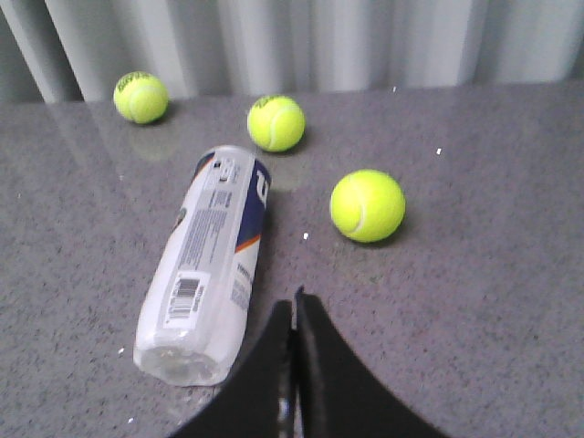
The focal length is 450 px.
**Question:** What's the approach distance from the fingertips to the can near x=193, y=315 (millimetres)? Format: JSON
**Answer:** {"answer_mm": 147}

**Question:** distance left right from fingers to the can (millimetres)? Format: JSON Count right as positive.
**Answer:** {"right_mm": -65}

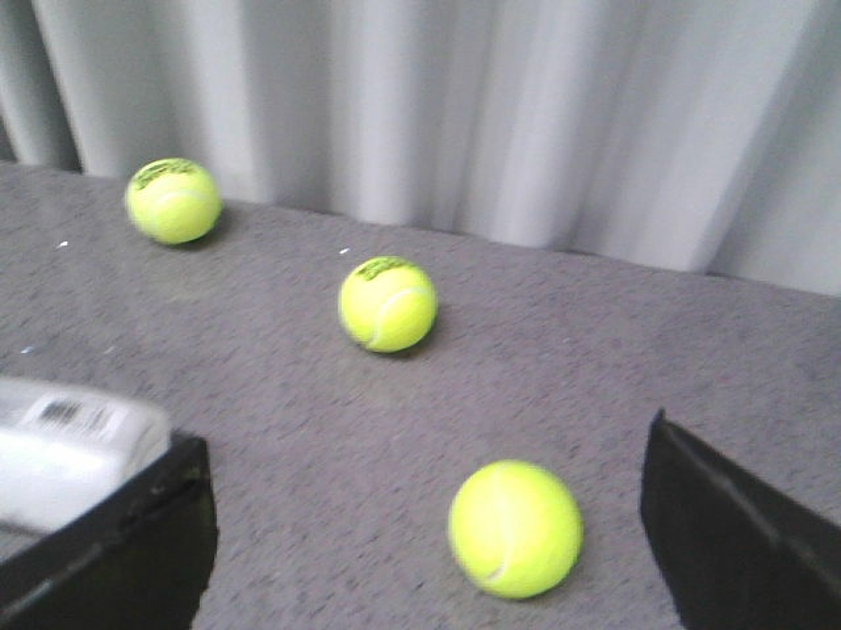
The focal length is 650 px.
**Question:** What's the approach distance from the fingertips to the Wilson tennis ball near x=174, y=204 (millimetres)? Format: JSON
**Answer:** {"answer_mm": 392}

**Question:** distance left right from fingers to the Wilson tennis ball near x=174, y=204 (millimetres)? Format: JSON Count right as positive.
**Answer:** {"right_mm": -191}

